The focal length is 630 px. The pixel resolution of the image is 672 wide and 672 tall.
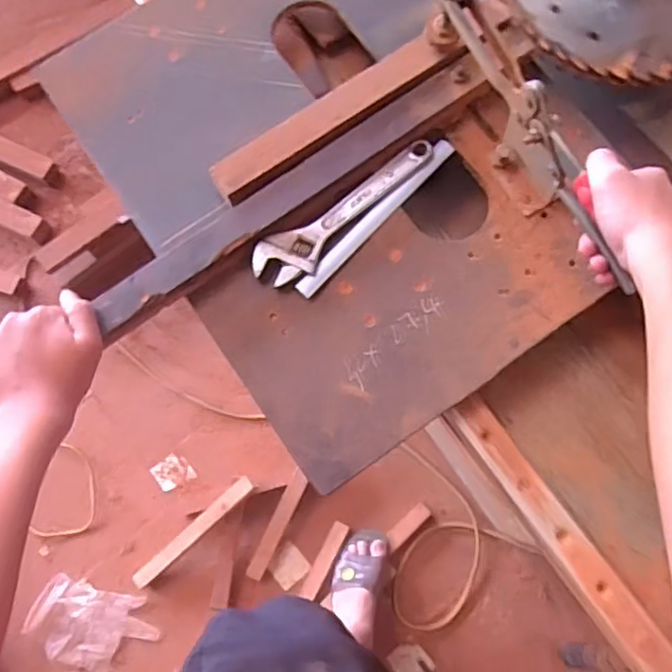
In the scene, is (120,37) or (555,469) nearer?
(555,469)

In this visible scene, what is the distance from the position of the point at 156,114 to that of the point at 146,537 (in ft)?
3.207

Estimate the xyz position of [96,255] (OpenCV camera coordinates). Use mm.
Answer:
(-536, -181, 1412)

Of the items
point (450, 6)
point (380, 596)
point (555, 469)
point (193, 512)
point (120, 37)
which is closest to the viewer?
point (450, 6)

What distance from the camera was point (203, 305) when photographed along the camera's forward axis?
0.551 meters

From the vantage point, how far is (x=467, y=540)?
1.295m

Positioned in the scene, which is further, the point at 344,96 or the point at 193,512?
the point at 193,512

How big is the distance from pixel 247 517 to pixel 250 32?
94.9 centimetres

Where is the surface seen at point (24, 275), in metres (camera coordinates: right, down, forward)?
(-0.728, -0.142, 1.470)

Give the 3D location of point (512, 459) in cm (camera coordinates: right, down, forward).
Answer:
(15.1, 10.5, 53.6)

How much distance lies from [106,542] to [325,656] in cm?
92.1

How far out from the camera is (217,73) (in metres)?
0.624

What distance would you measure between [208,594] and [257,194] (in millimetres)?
964

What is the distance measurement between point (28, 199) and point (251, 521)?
947 mm

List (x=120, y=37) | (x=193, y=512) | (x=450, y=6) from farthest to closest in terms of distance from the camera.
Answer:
(x=193, y=512)
(x=120, y=37)
(x=450, y=6)

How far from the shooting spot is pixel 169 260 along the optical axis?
547 millimetres

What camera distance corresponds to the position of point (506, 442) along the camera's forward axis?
21.38 inches

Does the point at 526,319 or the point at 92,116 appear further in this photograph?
the point at 92,116

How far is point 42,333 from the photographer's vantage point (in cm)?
50.1

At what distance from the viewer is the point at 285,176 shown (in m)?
0.562

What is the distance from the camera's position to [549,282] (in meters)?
0.548

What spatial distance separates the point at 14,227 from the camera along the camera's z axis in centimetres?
150.4

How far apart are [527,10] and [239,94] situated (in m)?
0.285
